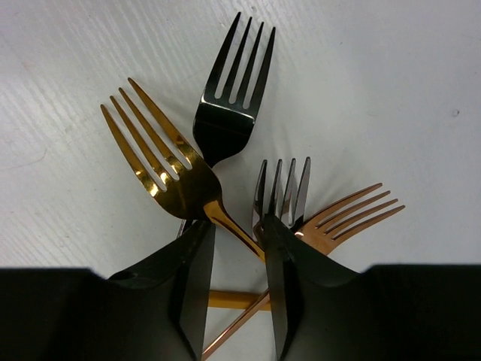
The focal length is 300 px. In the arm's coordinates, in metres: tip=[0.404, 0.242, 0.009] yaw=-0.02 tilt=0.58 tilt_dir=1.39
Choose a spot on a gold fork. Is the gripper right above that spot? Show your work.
Gold fork: pixel (192, 197)
Going straight down, the gripper lands at: (237, 220)
Offset right in the picture ≈ -0.020 m
Offset up in the picture ≈ 0.020 m
Picture right, in the arm's axes = (cos(yaw), sin(yaw)) = (cos(-0.02), sin(-0.02)) = (1.000, -0.020)
Picture up, in the arm's axes = (-sin(yaw), cos(yaw)) = (0.020, 1.000)
Move = offset right * picture right + offset up * picture up = -0.020 * (1.000, -0.020) + 0.020 * (0.020, 1.000) = (-0.020, 0.020) m
New position = tip + move = (0.404, 0.242) + (-0.020, 0.020) = (0.384, 0.262) m
Length of the move = sqrt((-0.020)^2 + 0.020^2) = 0.028 m
Lined up (within 0.02 m)? 0.028 >= 0.02, so no
